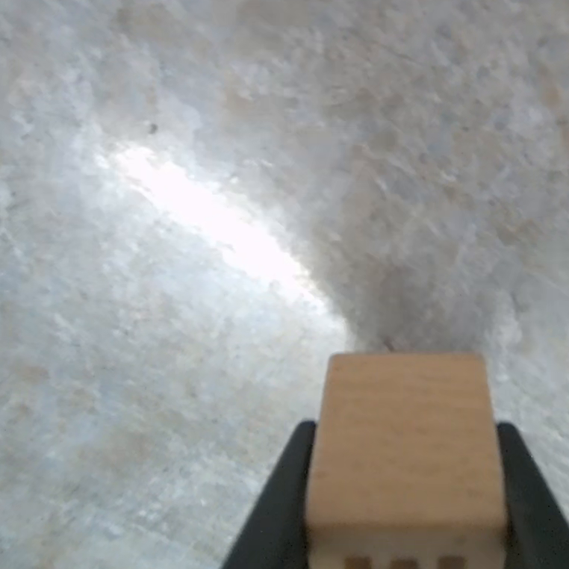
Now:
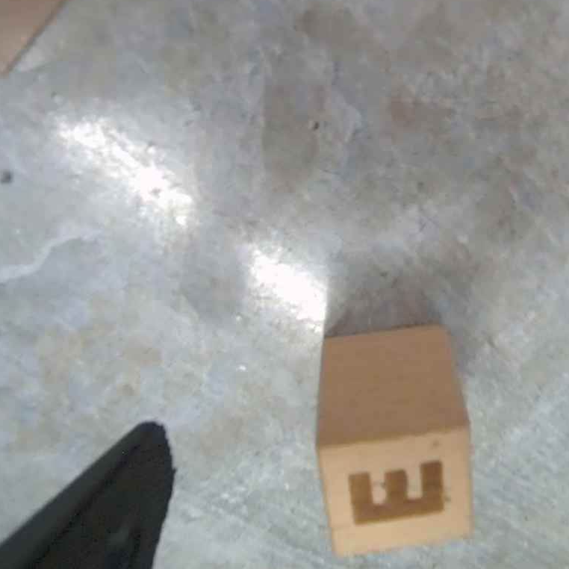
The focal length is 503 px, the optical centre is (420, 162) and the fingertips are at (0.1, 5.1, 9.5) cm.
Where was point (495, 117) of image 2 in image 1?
[343, 103]
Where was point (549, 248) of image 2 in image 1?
[433, 240]
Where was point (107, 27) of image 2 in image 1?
out of view
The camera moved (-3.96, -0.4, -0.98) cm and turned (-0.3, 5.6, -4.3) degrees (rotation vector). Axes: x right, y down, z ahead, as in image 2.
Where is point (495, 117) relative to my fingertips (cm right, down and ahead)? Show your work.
Match in image 1: (343, 103)
Lens distortion: small
With the camera's turn undone = (343, 103) rotated by (0.3, -5.6, 4.3) degrees = (297, 92)
Disparity in x = 297 - 495 = -198 px
Pixels from centre = 297 - 420 = -123 px
Depth = (focal length * move right - pixels from centre * move ahead) / disparity = (503 * (-3.96) - (-123) * (-0.98)) / (-198) = (-1991.88 - 120.54) / (-198) = -2112.42 / (-198) = 10.7 cm
Right of the camera = (x - centre x) * depth / focal length = (495 - 420) * 10.7 / 503 = 1.6 cm
Down from the camera = (y - centre y) * depth / focal length = (117 - 162) * 10.7 / 503 = -1.0 cm
Offset = (right, down, depth) - fingertips = (1.6, -1.0, 10.7) - (0.1, 5.1, 9.5) = (1.5, -6.1, 1.2) cm
Between the fingers? no
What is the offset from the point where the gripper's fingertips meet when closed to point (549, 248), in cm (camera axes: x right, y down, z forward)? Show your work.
Match in image 1: (433, 240)
Lens distortion: small
With the camera's turn undone = (433, 240) rotated by (0.3, -5.6, 4.3) degrees = (378, 236)
Disparity in x = 378 - 549 = -171 px
Pixels from centre = 378 - 420 = -42 px
Depth = (focal length * move right - pixels from centre * move ahead) / disparity = (503 * (-3.96) - (-42) * (-0.98)) / (-171) = (-1991.88 - 41.16) / (-171) = -2033.04 / (-171) = 11.9 cm
Right of the camera = (x - centre x) * depth / focal length = (549 - 420) * 11.9 / 503 = 3.1 cm
Down from the camera = (y - centre y) * depth / focal length = (248 - 162) * 11.9 / 503 = 2.0 cm
Offset = (right, down, depth) - fingertips = (3.1, 2.0, 11.9) - (0.1, 5.1, 9.5) = (3.0, -3.1, 2.4) cm
Between the fingers? no
